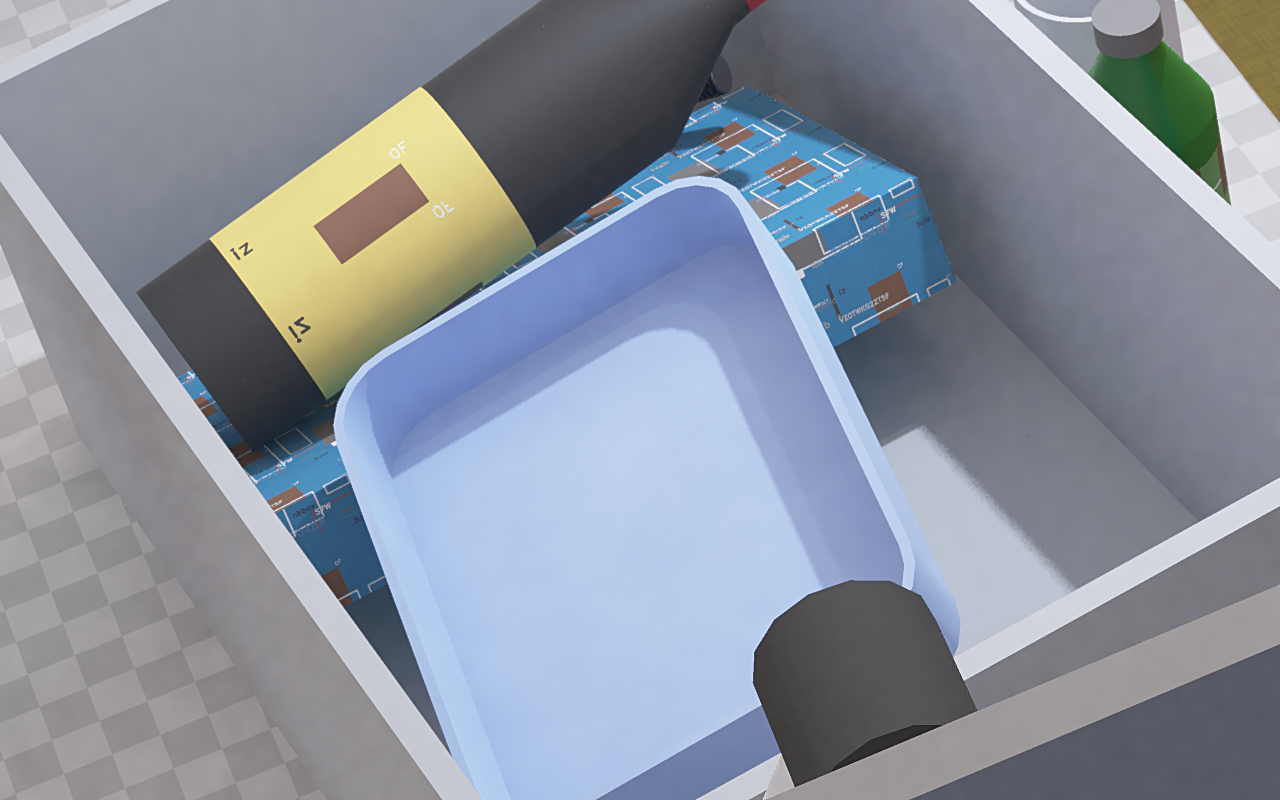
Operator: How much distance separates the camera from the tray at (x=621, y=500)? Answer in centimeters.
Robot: 188 centimeters
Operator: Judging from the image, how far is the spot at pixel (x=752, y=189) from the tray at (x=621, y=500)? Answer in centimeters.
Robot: 24 centimeters
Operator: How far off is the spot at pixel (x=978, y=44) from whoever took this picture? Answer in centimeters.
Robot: 194 centimeters
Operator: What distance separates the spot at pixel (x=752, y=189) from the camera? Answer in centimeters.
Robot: 206 centimeters
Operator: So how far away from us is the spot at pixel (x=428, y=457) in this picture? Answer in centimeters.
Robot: 193 centimeters
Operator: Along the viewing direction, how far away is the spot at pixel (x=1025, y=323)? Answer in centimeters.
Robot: 207 centimeters
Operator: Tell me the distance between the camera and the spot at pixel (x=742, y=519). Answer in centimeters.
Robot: 184 centimeters
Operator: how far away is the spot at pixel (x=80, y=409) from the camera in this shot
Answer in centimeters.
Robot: 211 centimeters
